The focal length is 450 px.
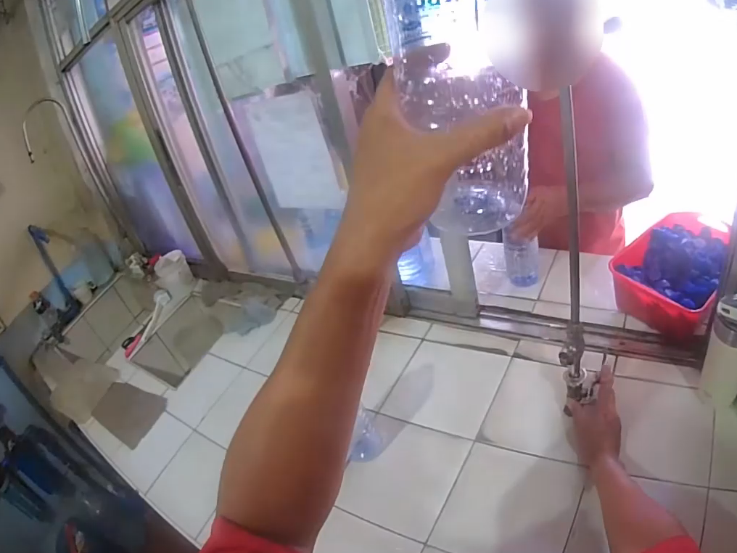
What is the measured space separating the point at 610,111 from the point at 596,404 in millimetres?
659

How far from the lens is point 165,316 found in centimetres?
138.3

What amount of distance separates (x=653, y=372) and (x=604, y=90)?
0.628 m

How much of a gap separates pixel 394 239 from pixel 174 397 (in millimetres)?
996

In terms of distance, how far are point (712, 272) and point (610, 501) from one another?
21.14 inches

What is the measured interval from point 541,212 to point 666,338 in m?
0.354

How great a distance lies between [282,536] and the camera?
0.880 ft

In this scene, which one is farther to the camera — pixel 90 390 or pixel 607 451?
pixel 90 390

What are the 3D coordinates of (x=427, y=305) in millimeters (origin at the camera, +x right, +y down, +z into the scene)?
(134, 65, 1006)

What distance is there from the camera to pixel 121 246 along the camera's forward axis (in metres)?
1.681

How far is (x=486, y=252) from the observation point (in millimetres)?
1117

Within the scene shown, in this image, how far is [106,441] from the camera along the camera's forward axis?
3.111 feet

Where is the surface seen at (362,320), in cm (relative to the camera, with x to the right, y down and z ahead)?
(-0.4, 2.6, 27.1)

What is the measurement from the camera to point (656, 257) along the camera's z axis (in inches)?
31.04

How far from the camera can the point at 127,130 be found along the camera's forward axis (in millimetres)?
1460

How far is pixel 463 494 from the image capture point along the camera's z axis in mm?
622

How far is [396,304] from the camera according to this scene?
40.61 inches

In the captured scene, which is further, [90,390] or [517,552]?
[90,390]

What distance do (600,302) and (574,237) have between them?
45.6 cm

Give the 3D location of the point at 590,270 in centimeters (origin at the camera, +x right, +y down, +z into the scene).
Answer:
(52.1, -1.8, 96.3)
